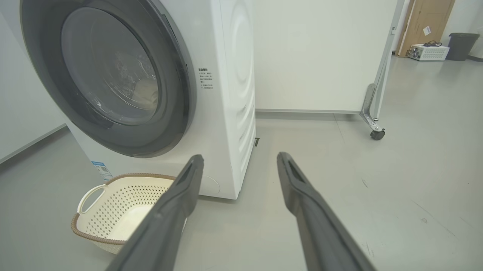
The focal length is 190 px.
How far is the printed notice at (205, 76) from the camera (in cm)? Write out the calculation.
Physical size: about 4.6 cm
Edge pixels: (205, 68), (206, 89)
Apparent size = sqrt((206 - 205)^2 + (89 - 68)^2) = 21 px
Distance = focal length * physical size / apparent size = 190 * 4.6 / 21 = 41.6 cm
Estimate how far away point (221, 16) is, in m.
0.386
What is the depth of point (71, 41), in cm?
47.0
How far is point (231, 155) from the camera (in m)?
0.552
